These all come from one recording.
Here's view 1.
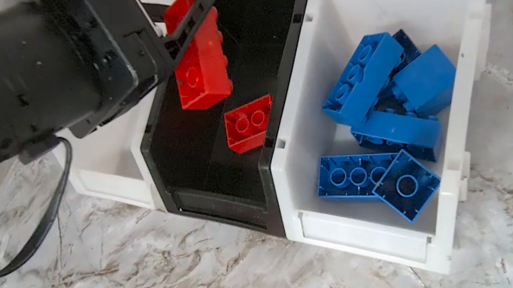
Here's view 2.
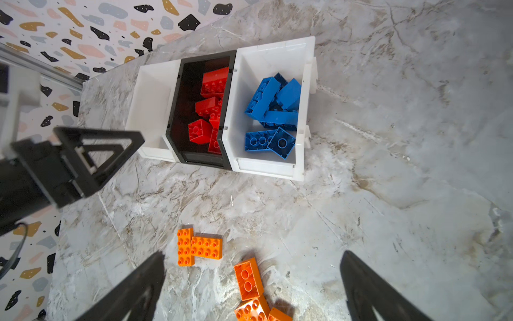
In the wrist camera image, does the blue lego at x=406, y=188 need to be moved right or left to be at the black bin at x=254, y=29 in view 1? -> left
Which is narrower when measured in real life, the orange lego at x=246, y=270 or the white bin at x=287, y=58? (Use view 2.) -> the orange lego
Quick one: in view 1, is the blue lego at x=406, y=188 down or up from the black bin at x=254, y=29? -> down
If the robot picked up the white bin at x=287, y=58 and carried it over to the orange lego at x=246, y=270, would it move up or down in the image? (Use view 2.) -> down
